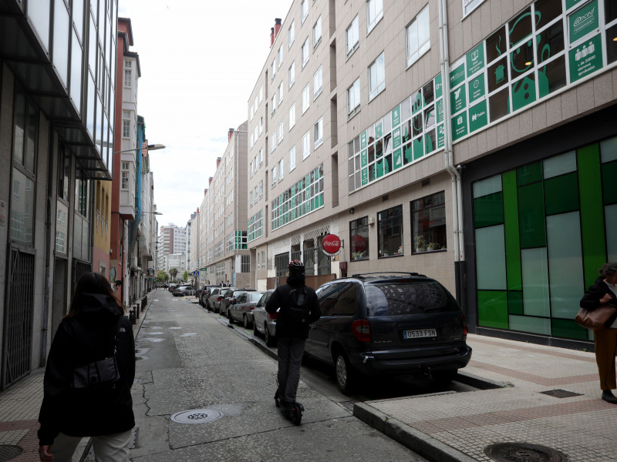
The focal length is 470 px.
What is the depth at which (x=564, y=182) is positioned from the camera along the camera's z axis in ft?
34.7

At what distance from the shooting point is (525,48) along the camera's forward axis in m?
11.6

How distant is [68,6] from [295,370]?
7.53 m

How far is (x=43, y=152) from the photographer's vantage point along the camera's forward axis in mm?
9218

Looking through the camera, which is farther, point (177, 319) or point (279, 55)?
point (279, 55)

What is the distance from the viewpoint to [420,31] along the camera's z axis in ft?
54.0

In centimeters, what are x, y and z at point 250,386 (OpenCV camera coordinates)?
(-92, 247, 745)

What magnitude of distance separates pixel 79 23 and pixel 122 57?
17.7 metres

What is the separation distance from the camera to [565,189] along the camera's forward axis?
1056cm

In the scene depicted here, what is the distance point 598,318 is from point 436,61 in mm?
11889

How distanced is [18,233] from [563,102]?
11.0 metres

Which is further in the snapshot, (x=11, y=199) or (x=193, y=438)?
(x=11, y=199)

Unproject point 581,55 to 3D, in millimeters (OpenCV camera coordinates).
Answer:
(5762, -3724, 9971)

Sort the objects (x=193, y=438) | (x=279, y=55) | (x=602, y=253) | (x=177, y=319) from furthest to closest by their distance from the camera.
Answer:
(x=279, y=55) → (x=177, y=319) → (x=602, y=253) → (x=193, y=438)

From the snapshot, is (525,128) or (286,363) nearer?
(286,363)

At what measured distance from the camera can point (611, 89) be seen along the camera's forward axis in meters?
9.17

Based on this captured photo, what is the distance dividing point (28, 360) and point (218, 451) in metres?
5.68

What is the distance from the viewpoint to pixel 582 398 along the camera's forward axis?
582cm

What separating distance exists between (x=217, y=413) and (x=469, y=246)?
10.1 metres

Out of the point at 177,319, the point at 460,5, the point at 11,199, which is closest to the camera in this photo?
the point at 11,199

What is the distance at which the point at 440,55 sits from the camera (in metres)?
15.0

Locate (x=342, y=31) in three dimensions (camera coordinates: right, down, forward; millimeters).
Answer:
(1707, -10145, 23988)

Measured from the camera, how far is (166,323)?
65.8 feet
